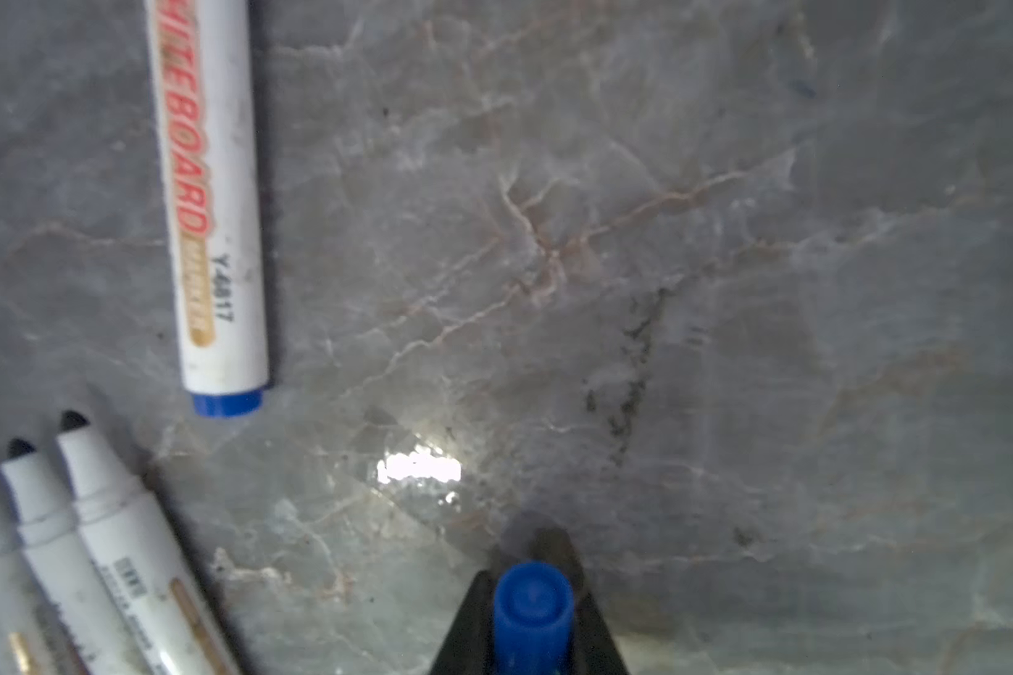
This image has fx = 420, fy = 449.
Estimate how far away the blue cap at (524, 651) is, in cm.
7.5
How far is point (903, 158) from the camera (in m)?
0.068
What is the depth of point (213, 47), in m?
0.067
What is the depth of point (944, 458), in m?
0.079
